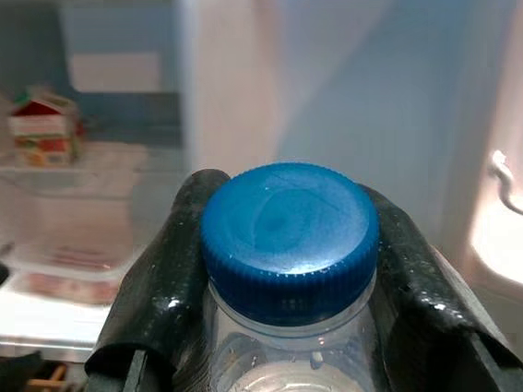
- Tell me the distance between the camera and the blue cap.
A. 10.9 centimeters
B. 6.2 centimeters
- B
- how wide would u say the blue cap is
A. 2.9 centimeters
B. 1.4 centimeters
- A
